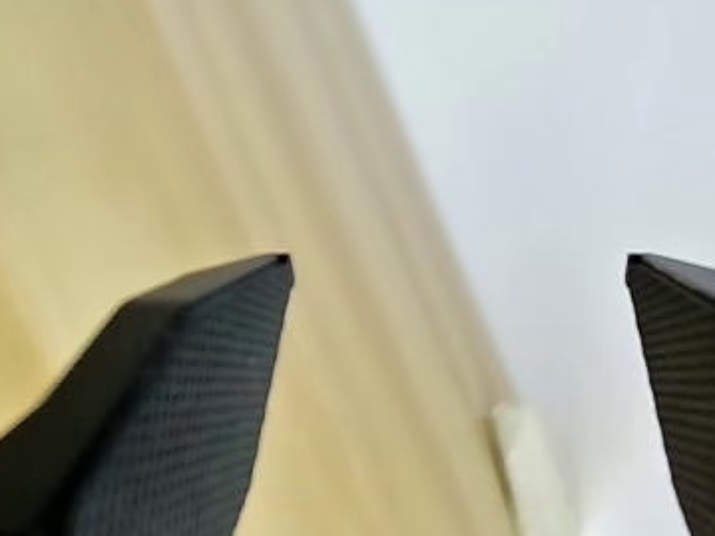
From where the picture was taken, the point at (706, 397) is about 3 in away.
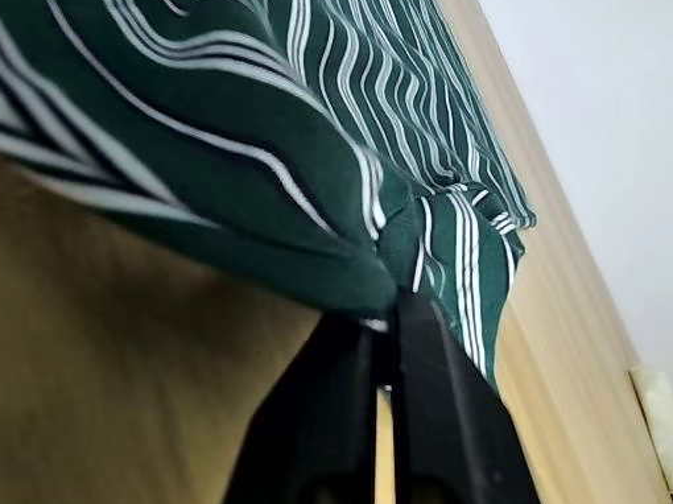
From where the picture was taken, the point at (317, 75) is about 6 in away.
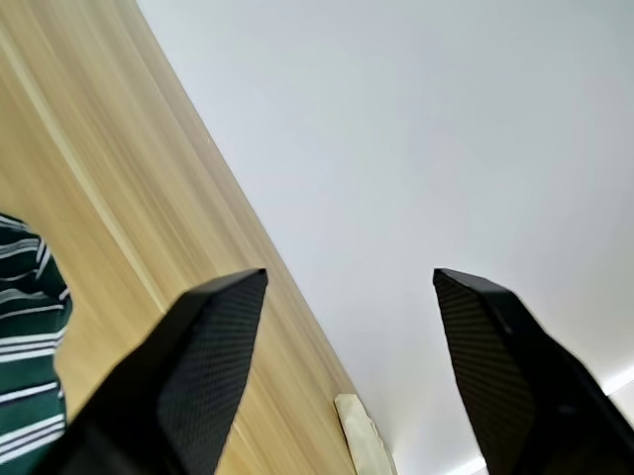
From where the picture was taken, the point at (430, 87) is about 20 in away.
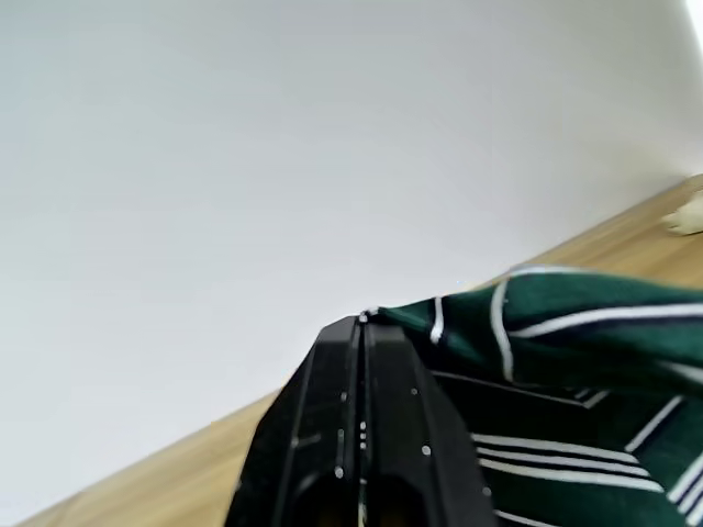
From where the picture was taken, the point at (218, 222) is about 19 in away.
